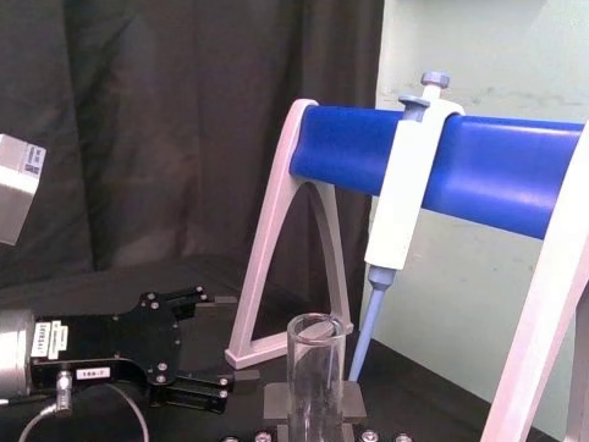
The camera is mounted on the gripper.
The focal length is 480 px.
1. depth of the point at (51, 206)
67.3 centimetres
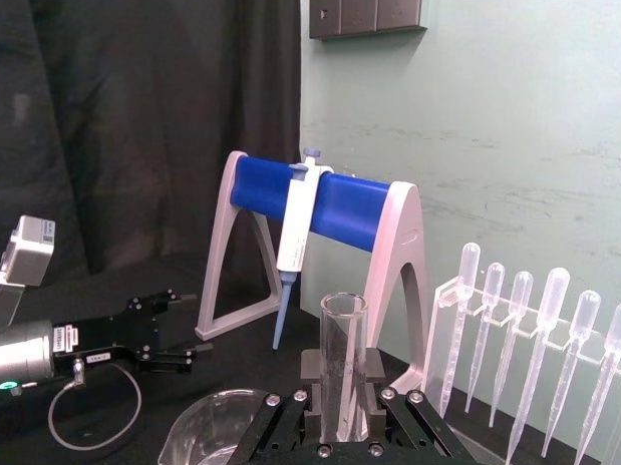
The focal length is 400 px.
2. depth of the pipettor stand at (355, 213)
41.0 centimetres
